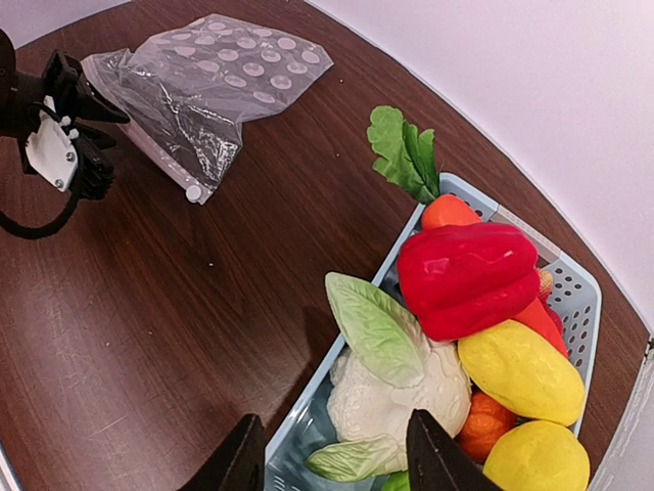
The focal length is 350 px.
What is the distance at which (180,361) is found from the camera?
0.253 m

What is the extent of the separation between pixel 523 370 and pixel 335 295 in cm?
13.6

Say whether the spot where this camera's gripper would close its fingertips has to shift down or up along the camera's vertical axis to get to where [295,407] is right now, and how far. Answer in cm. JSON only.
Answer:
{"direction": "down", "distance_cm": 3.9}

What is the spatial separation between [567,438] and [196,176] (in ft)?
1.276

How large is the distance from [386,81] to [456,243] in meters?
0.391

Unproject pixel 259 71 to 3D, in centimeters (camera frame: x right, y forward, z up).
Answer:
(-10.2, 43.6, 23.9)

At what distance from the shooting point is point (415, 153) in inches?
10.98

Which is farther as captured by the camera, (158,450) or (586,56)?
(586,56)

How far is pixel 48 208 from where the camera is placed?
286mm

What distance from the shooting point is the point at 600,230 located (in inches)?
16.47

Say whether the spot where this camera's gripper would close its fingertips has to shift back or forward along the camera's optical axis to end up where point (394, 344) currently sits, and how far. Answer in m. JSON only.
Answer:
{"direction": "forward", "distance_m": 0.105}

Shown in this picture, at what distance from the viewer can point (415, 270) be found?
0.198 m

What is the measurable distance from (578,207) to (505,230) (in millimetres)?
359

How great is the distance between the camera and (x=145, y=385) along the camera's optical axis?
23.7 centimetres

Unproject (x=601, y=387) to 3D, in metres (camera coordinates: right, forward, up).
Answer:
(0.332, 0.311, -0.177)

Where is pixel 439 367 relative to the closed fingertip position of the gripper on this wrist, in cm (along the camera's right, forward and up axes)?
(7.0, 12.1, -2.8)

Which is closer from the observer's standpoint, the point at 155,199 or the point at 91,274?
the point at 91,274

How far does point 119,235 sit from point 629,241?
655mm

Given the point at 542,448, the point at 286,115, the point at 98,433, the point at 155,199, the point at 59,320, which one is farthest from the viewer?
the point at 286,115

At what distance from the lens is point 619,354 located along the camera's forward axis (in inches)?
13.32

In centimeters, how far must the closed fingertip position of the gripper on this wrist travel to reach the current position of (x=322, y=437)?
18.2

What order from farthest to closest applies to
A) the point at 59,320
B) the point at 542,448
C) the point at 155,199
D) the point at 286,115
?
the point at 286,115
the point at 155,199
the point at 59,320
the point at 542,448

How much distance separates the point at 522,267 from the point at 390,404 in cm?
11.5

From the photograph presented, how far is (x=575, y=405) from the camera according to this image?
18.1cm

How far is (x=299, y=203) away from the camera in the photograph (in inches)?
13.82

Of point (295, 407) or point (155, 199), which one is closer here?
point (295, 407)

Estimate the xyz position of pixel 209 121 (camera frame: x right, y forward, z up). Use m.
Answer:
(-0.141, 0.366, 0.140)
